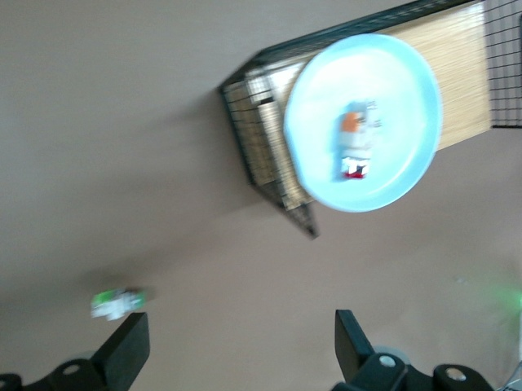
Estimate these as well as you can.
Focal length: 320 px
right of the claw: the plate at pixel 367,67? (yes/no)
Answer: yes
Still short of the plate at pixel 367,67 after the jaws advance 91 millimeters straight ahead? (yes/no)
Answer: yes
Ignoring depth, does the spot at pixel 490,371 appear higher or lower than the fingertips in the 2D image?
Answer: lower
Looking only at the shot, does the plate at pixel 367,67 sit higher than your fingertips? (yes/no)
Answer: yes
